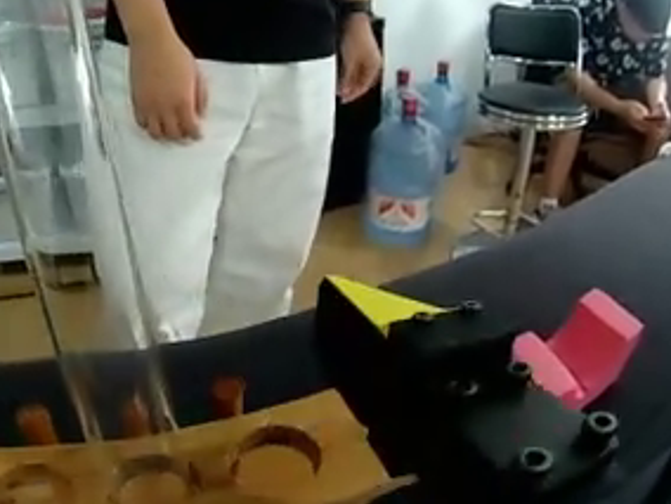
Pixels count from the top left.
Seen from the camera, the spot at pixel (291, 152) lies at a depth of 30 inches.
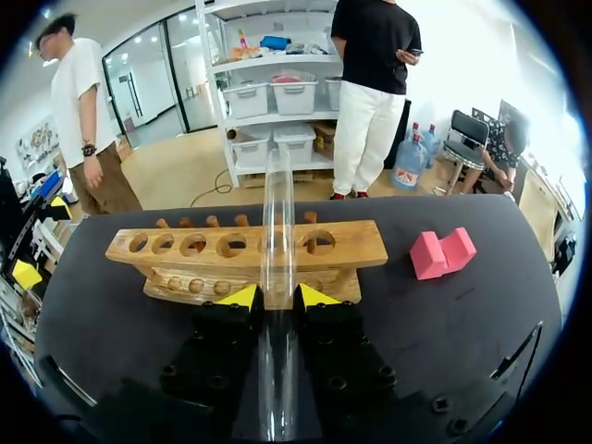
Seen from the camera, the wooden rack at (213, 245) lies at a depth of 5 inches.
